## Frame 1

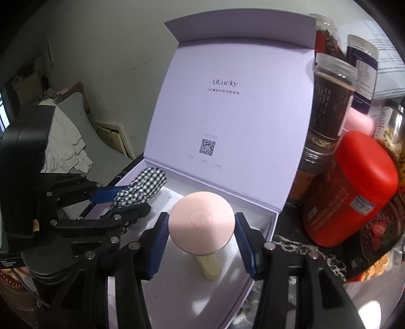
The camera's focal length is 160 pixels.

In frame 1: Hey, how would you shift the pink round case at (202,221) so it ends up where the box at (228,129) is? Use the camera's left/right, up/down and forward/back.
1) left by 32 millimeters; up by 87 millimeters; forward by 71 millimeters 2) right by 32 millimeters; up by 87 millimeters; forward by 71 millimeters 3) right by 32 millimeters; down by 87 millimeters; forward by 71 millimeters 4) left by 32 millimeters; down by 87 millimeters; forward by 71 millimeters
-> 2
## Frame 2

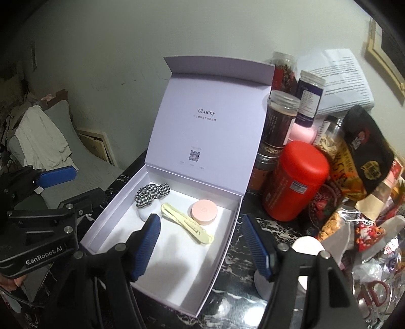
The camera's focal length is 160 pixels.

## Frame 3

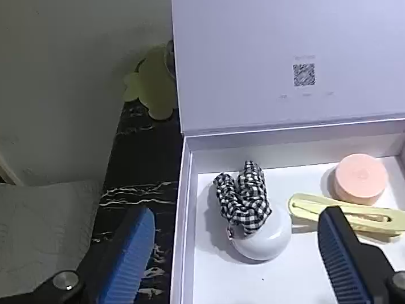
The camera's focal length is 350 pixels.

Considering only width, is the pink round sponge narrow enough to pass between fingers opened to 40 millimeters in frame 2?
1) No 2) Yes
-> 1
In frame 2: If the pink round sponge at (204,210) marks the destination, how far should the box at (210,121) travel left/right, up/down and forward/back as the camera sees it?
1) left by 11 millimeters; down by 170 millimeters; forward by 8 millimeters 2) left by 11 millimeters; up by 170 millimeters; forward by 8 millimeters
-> 1
